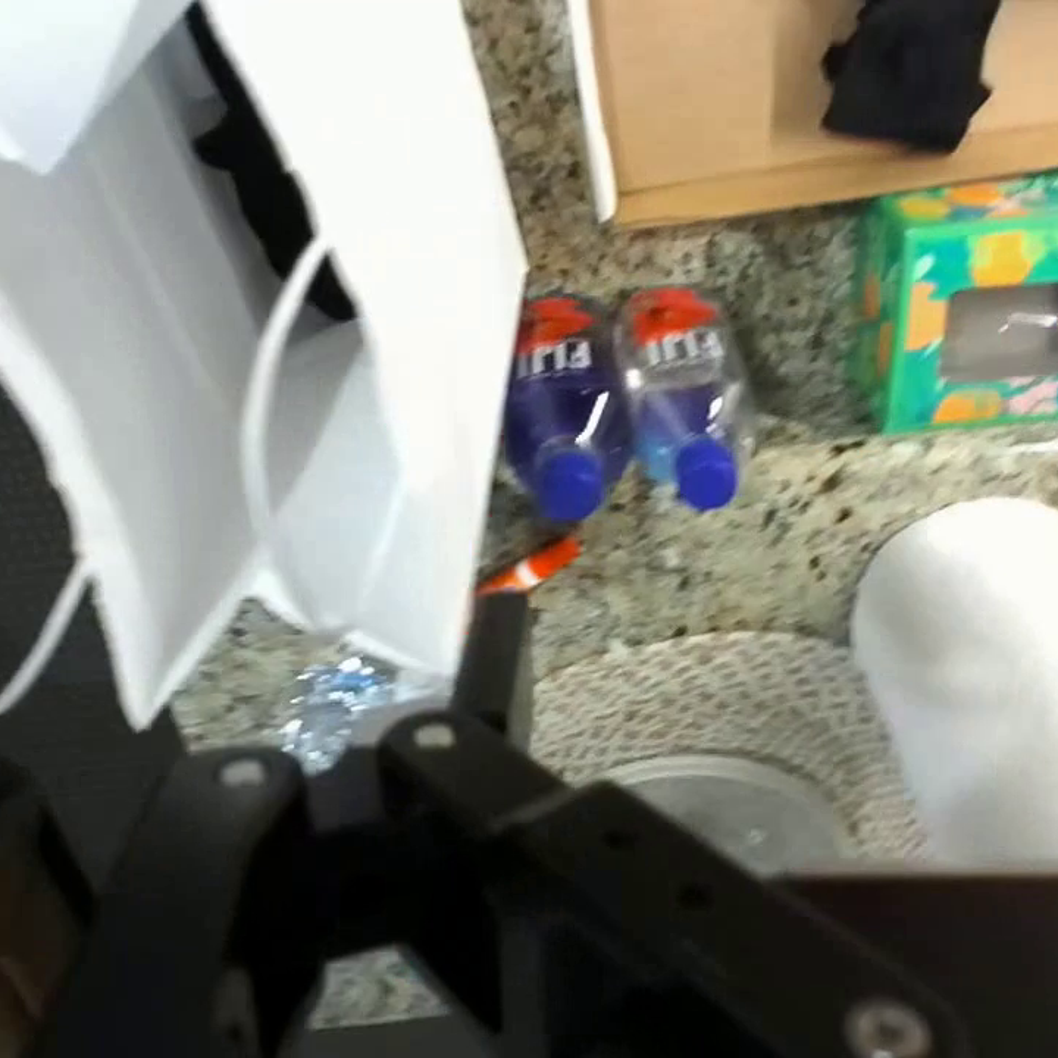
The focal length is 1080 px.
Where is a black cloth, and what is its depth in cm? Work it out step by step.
Pixel: (911, 93)
Endpoints: (826, 75), (980, 75)
Size in pixels = 980 - 826 = 154 px
True size ≈ 8.2 cm
Distance from the camera = focal length × true size / size in pixels = 1080 × 8.2 / 154 = 57.5 cm
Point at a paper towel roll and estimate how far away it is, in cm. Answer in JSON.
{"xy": [991, 600], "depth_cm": 55.5}
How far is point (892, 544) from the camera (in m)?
0.63
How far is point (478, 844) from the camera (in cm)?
9.7
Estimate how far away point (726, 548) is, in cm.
62.3
